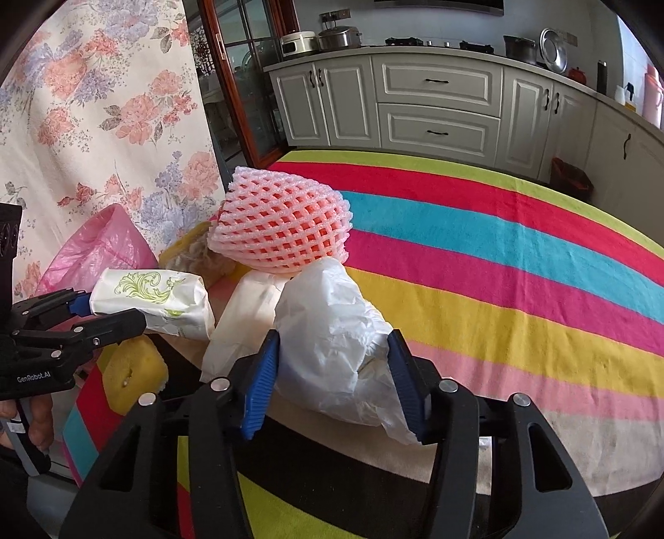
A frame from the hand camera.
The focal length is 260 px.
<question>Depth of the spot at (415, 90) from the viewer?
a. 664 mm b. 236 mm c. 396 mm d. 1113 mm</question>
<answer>d</answer>
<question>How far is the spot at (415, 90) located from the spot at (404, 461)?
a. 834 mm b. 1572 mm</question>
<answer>b</answer>
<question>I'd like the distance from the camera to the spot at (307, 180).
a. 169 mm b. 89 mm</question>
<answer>a</answer>
